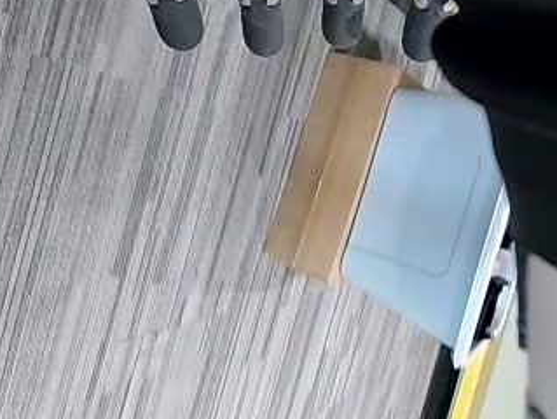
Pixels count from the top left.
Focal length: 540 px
more remote of the spot at x=407, y=152 and the spot at x=329, y=395: spot at x=329, y=395
the spot at x=116, y=175 z-depth (m): 0.63
range to the spot at x=416, y=137 (m): 0.87
